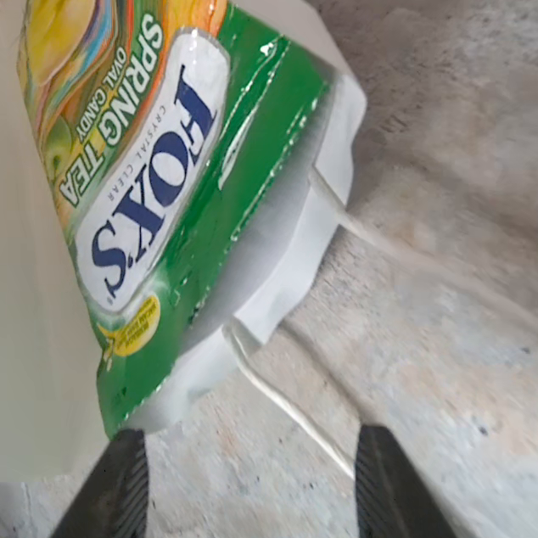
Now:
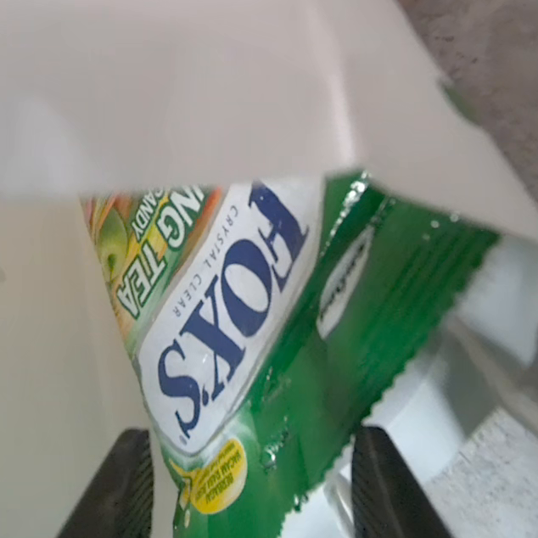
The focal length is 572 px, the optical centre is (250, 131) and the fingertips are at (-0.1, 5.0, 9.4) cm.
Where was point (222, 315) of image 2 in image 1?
[148, 195]
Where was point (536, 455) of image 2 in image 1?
[372, 267]
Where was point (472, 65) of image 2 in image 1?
out of view
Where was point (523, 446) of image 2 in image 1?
[364, 263]
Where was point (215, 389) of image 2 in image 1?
[138, 254]
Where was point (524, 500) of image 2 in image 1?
[364, 302]
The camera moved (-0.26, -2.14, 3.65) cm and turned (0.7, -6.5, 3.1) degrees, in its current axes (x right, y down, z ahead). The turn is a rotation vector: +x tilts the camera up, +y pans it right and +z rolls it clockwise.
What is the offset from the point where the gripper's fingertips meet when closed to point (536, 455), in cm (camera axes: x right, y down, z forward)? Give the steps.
Same point in image 1: (372, 267)
Lens distortion: small
Corrected for the turn = (372, 267) rotated by (-0.7, 6.5, -3.1) degrees = (450, 270)
Shift in y = 270 - 455 = -185 px
Pixels from centre = 270 - 131 = 139 px
Depth = (focal length * move down - pixels from centre * move ahead) / shift = (572 * (-2.14) - 139 * 3.65) / (-185) = (-1224.08 - 507.35) / (-185) = -1731.43 / (-185) = 9.4 cm
Right of the camera ≈ 4.7 cm
Down from the camera ≈ 4.9 cm
Offset = (right, down, depth) - fingertips = (4.7, 4.9, 9.4) - (-0.1, 5.0, 9.4) = (4.8, -0.1, 0.0) cm
Between the fingers? maybe
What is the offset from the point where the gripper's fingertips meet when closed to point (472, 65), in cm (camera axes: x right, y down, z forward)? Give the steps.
Same point in image 1: out of view, so can't triangulate
Estimated depth ≈ 10.4 cm
Right of the camera = (x - centre x) * depth / focal length = (472 - 250) * 10.4 / 572 = 4.0 cm
Down from the camera = (y - centre y) * depth / focal length = (65 - 131) * 10.4 / 572 = -1.2 cm
Offset = (right, down, depth) - fingertips = (4.0, -1.2, 10.4) - (-0.1, 5.0, 9.4) = (4.1, -6.2, 1.0) cm
Between the fingers? no
